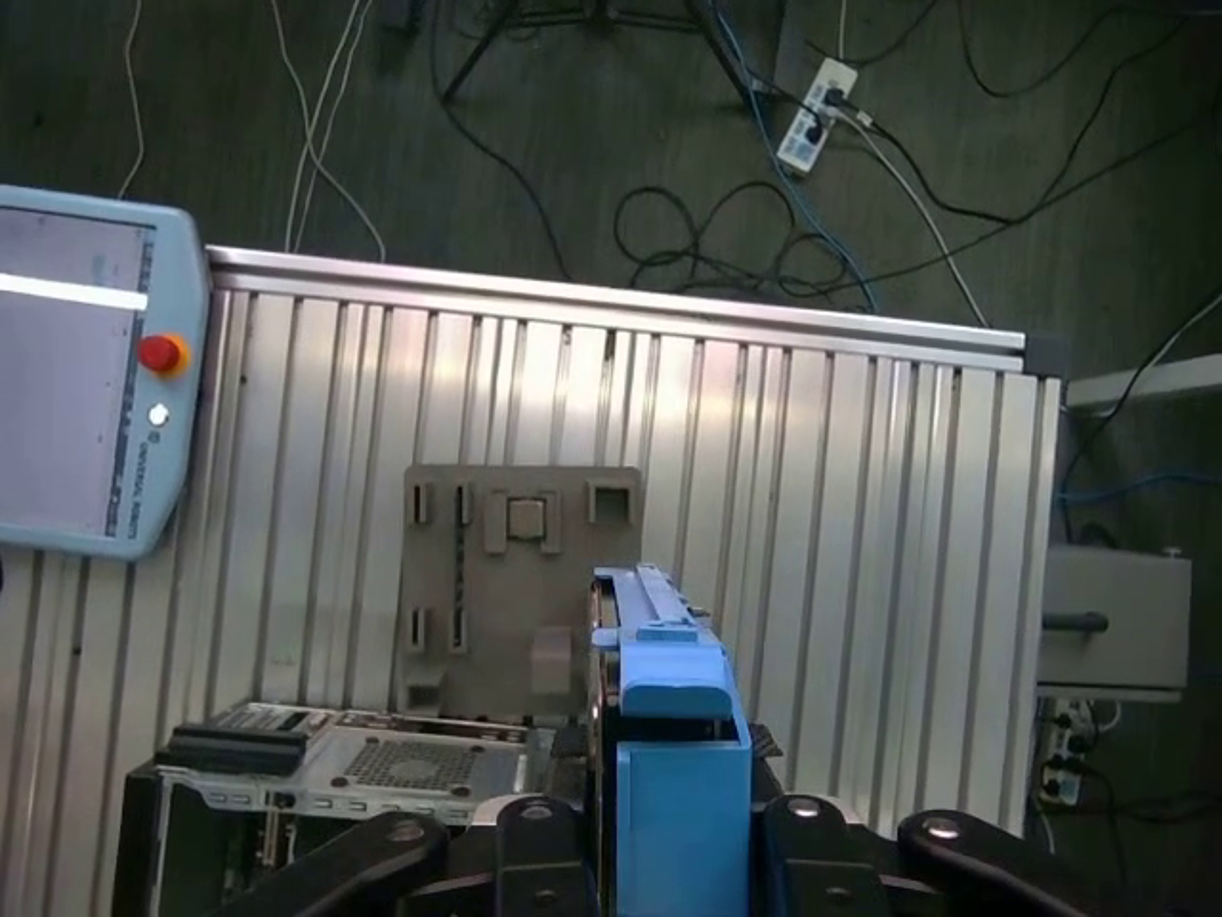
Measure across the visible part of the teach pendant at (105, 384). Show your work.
Real size ≈ 29.8 cm
Edge pixels: (105, 199), (105, 556)
Size in the image = 556 − 199 = 357 px
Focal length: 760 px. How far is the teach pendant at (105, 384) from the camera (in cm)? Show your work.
Depth = focal length × real size / size in the image = 760 × 29.8 / 357 = 63.4 cm
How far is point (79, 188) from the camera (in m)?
1.491
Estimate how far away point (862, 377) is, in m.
0.689
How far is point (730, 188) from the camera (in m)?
1.538
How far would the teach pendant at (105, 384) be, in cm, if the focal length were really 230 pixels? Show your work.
Depth = focal length × real size / size in the image = 230 × 29.8 / 357 = 19.2 cm
